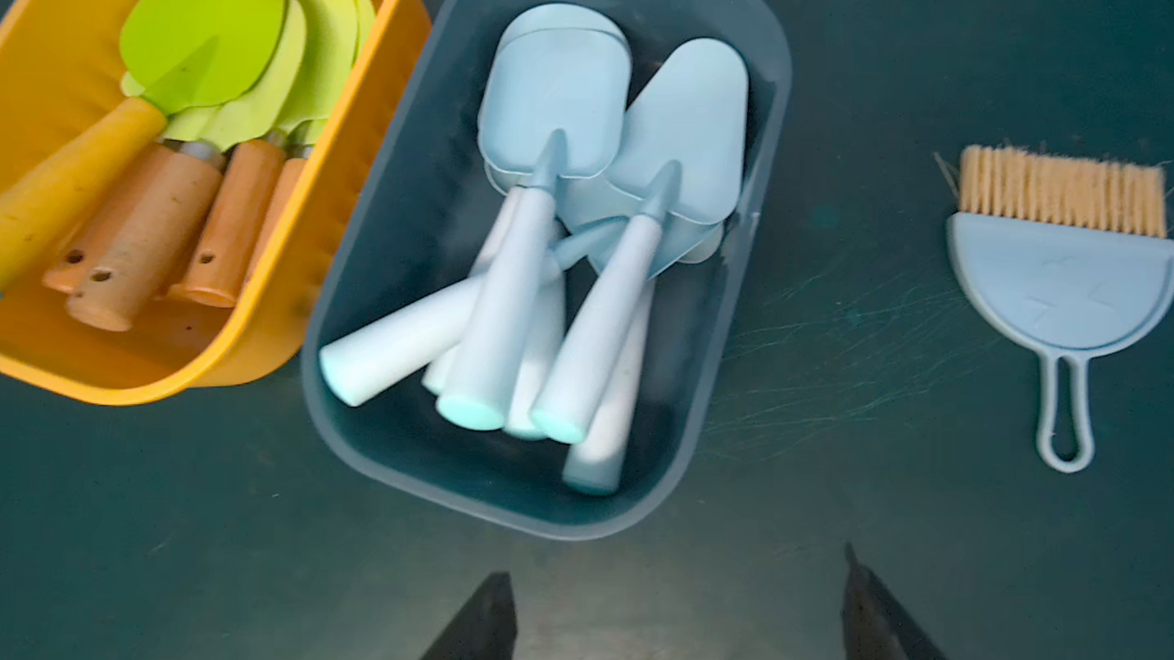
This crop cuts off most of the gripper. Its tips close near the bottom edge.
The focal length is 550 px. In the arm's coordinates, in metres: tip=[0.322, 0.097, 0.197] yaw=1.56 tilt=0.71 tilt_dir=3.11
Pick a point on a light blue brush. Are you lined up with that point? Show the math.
Light blue brush: pixel (1065, 278)
Going straight down, the gripper lands at: (675, 509)
Offset right in the image: about 0.212 m
Offset up in the image: about 0.112 m
Image right, in the arm's axes = (cos(yaw), sin(yaw)) = (cos(1.56), sin(1.56)) = (0.011, 1.000)
Image up, in the arm's axes = (-sin(yaw), cos(yaw)) = (-1.000, 0.011)
Move = offset right * image right + offset up * image up = 0.212 * (0.011, 1.000) + 0.112 * (-1.000, 0.011) = (-0.110, 0.213) m
Target = tip + move = (0.322, 0.097) + (-0.110, 0.213) = (0.212, 0.310) m
Distance to move = sqrt((-0.110)^2 + 0.213^2) = 0.240 m
Lined up (within 0.02 m)? 0.240 >= 0.02, so no
